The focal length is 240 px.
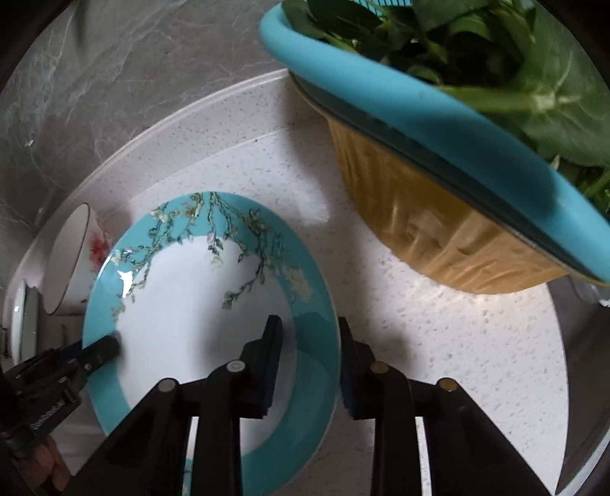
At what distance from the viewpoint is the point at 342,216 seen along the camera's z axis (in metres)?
0.157

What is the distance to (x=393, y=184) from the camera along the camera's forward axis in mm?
82

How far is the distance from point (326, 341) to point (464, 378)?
3.68 inches

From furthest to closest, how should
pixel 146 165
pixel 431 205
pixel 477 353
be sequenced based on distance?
pixel 146 165 > pixel 477 353 > pixel 431 205

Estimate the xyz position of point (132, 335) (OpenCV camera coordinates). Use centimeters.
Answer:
(-13.5, 5.7, 14.0)

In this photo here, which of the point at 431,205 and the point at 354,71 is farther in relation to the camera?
the point at 431,205

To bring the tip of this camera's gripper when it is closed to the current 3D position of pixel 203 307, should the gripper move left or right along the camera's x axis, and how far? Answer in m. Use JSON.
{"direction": "left", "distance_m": 0.068}

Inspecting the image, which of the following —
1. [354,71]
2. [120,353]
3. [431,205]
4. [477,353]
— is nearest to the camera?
[354,71]

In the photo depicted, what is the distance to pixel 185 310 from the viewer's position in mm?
142

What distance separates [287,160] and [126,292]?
0.177 metres

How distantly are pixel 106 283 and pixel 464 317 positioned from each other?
0.262 meters

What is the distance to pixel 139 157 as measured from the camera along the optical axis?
17.9cm

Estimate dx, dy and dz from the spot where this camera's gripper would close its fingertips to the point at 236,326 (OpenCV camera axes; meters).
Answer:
(-0.042, 0.001, 0.001)

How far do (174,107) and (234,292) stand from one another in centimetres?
18.5

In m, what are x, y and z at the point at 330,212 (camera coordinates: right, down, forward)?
(0.017, -0.035, 0.160)

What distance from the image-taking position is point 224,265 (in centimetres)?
14.3

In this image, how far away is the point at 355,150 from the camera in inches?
3.62

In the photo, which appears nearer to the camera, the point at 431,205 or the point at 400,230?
the point at 431,205

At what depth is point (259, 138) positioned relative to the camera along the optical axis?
20.6 cm

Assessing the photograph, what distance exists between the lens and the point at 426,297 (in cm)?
12.7

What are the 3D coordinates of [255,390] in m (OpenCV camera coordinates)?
(-0.016, 0.042, 0.067)

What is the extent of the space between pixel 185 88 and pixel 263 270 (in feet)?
0.599

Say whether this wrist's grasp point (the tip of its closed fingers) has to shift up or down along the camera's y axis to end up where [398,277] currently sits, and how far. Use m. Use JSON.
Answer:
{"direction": "up", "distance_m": 0.028}

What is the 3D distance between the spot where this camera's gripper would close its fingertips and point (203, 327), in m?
0.067

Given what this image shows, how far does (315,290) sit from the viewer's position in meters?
0.105

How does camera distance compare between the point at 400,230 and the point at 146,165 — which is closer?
the point at 400,230

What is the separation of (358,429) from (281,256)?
0.349 feet
